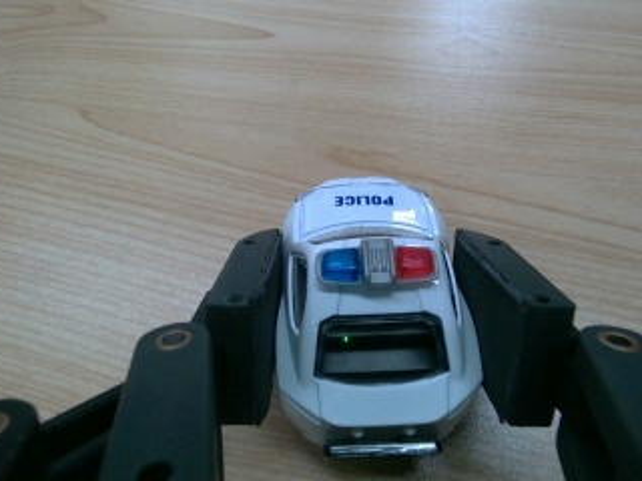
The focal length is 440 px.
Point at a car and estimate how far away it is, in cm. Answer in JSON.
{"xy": [376, 345], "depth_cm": 7.0}
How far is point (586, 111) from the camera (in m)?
0.14
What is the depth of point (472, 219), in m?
0.13
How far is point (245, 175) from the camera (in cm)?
13.7
